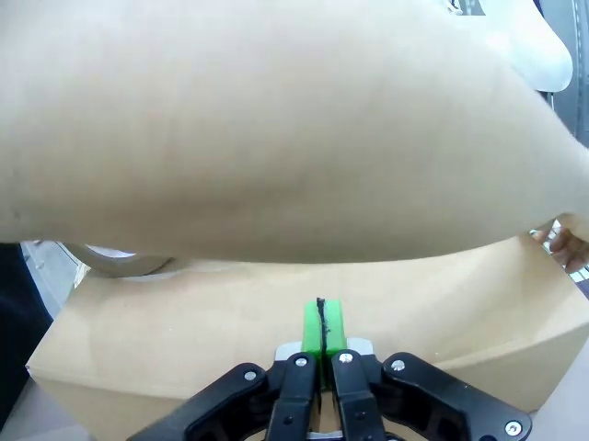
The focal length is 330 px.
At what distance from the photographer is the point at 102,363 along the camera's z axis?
16.0 centimetres

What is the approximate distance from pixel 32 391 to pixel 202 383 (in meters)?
0.28

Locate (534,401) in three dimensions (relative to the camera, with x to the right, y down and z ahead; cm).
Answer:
(17.2, 12.6, 16.7)

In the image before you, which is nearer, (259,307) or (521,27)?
(259,307)

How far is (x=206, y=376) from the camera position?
14.8 cm

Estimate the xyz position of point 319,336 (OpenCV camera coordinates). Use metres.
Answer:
(0.010, 0.042, 0.118)

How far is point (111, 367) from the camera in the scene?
6.22 inches

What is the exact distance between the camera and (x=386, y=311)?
168 millimetres

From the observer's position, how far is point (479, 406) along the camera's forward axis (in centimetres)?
6.8

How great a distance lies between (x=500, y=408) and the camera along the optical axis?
0.07 m

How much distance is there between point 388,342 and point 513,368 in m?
0.07

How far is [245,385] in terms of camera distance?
0.09m

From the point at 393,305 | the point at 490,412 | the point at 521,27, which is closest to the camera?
the point at 490,412

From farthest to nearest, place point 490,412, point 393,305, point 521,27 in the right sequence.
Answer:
point 521,27
point 393,305
point 490,412

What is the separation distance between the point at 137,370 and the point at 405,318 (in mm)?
146

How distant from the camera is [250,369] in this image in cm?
9.7

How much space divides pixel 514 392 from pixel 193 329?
19.7cm

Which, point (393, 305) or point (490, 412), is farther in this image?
point (393, 305)

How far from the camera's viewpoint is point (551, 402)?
174 mm

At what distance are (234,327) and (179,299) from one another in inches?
1.86

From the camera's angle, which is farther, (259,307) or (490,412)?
(259,307)

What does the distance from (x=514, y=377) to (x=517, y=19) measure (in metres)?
0.59

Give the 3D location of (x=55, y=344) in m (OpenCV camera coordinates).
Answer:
(-0.161, 0.083, 0.175)
